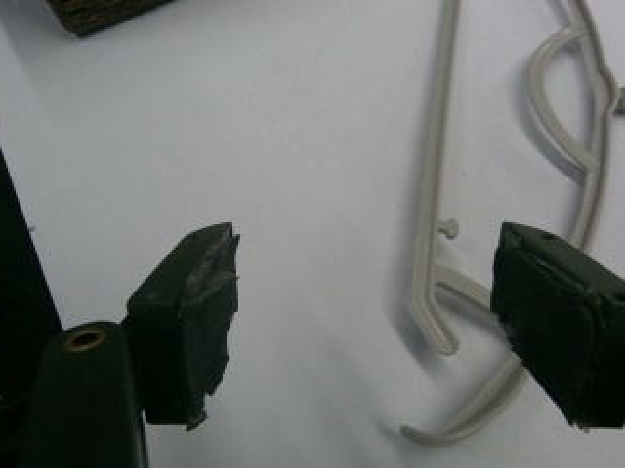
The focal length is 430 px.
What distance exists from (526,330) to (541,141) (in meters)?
0.190

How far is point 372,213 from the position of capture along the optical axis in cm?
22.4

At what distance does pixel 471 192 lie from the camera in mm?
226

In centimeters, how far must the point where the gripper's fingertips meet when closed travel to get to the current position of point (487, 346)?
10.7

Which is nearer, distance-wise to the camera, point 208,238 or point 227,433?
point 208,238

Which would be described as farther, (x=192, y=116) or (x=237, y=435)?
(x=192, y=116)

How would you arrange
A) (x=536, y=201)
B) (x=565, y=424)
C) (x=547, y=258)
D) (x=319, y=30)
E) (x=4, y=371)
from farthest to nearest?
(x=319, y=30) → (x=4, y=371) → (x=536, y=201) → (x=565, y=424) → (x=547, y=258)

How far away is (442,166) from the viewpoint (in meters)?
0.229

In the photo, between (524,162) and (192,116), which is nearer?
(524,162)

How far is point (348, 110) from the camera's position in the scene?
26.0cm

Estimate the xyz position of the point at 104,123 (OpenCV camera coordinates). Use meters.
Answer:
(-0.130, -0.069, 0.267)

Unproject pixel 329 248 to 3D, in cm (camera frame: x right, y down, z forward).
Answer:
(0.9, 0.7, 21.5)

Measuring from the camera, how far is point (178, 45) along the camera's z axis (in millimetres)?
298

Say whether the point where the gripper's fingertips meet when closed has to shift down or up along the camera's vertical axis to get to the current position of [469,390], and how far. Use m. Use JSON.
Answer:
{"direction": "down", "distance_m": 0.058}

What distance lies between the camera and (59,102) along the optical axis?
278 mm

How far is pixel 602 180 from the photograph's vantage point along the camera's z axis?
0.702ft

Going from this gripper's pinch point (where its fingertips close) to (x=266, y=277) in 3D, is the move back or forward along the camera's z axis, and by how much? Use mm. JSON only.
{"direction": "forward", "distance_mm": 98}

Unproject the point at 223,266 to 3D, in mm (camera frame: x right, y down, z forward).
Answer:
(-19, 7, 94)

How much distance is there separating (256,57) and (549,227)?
0.694ft

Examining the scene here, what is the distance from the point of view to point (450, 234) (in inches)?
7.80

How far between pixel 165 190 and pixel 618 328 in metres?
0.221

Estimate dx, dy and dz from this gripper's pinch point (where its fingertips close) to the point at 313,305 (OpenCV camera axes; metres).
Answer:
(-0.012, 0.025, 0.089)

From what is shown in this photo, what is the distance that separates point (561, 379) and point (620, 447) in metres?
0.130

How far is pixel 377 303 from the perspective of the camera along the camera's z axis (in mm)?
200

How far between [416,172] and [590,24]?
0.529 feet

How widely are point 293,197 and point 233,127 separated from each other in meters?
0.065

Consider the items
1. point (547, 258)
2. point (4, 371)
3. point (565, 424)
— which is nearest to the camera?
point (547, 258)
